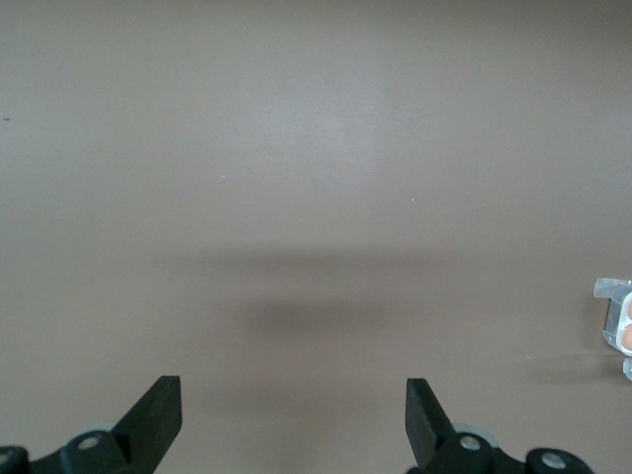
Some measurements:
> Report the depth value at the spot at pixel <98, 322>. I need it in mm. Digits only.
585
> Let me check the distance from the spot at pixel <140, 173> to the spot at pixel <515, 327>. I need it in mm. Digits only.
605
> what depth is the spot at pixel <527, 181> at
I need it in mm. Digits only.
548
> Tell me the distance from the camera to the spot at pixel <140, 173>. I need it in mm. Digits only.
546
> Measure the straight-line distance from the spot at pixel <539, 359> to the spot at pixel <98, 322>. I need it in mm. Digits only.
688
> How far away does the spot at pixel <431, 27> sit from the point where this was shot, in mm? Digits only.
513
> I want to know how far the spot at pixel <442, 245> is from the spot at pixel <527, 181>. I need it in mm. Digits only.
151
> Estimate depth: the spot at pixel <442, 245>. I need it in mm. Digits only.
563
